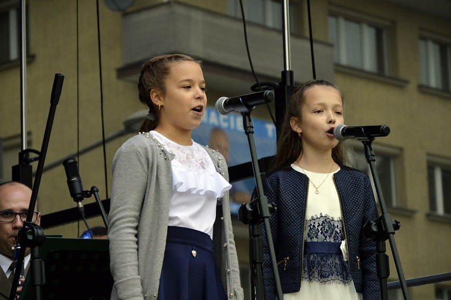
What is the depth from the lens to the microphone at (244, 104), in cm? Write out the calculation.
Edge pixels: (215, 107), (274, 98)
Actual size parallel to the image plane ≈ 21.2 cm
Size in the image = √((274 − 215)² + (107 − 98)²) = 60 px
Focal length ≈ 1630 px
Distance = focal length × actual size ÷ size in the image = 1630 × 21.2 ÷ 60 = 575.9 cm
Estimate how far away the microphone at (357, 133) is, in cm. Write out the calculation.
Edge pixels: (332, 132), (390, 132)
Actual size parallel to the image plane ≈ 21.4 cm
Size in the image = 390 − 332 = 58 px
Distance = focal length × actual size ÷ size in the image = 1630 × 21.4 ÷ 58 = 601.4 cm
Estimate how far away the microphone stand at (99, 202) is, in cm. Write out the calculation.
Edge pixels: (92, 186), (106, 229)
Actual size parallel to the image plane ≈ 20.8 cm
Size in the image = √((106 − 92)² + (229 − 186)²) = 45 px
Distance = focal length × actual size ÷ size in the image = 1630 × 20.8 ÷ 45 = 753.4 cm
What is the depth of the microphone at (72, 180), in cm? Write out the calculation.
Edge pixels: (68, 158), (78, 202)
Actual size parallel to the image plane ≈ 21.2 cm
Size in the image = √((78 − 68)² + (202 − 158)²) = 45 px
Distance = focal length × actual size ÷ size in the image = 1630 × 21.2 ÷ 45 = 767.9 cm
